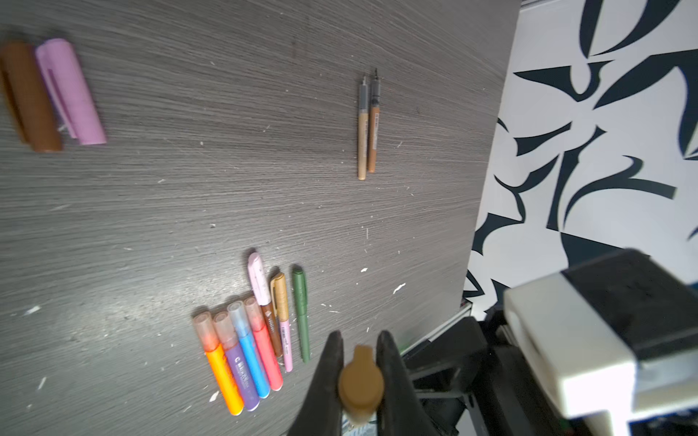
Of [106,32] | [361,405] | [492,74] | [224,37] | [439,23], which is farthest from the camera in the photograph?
[492,74]

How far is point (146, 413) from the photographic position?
0.768 ft

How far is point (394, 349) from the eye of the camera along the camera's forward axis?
8.1 cm

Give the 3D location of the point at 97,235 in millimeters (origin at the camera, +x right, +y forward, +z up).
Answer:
(-199, 186, -20)

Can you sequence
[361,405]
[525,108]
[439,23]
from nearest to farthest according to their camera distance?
[361,405], [439,23], [525,108]

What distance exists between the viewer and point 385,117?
1.136ft

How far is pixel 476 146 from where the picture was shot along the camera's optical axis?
53.7cm

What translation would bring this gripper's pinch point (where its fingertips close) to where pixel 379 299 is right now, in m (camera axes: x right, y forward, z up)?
(0.040, 0.339, -0.101)

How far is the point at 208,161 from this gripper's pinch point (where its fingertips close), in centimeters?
20.6

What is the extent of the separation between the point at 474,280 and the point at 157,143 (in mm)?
757

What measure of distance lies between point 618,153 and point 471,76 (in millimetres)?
321

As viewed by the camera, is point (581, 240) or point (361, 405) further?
point (581, 240)

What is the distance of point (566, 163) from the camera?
53.5 centimetres

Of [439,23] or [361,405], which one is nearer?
[361,405]

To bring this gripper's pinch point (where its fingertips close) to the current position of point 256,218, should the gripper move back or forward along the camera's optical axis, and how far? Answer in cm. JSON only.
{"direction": "forward", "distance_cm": 16.6}

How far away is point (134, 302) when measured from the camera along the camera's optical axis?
209mm

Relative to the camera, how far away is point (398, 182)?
39.6 cm

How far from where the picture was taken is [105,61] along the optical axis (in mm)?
168

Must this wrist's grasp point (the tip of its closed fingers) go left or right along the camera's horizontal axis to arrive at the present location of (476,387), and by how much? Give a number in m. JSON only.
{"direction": "right", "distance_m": 0.079}

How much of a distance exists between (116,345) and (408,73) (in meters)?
0.43

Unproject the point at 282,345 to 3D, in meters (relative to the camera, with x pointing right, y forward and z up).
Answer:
(-0.096, 0.310, -0.163)

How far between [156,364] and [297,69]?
11.91 inches

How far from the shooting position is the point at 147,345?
0.22 metres

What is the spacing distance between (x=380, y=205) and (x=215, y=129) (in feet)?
0.78

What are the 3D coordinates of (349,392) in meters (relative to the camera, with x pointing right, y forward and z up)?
(-0.002, 0.066, -0.047)

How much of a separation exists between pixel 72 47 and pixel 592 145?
29.48 inches

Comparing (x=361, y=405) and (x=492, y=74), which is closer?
(x=361, y=405)
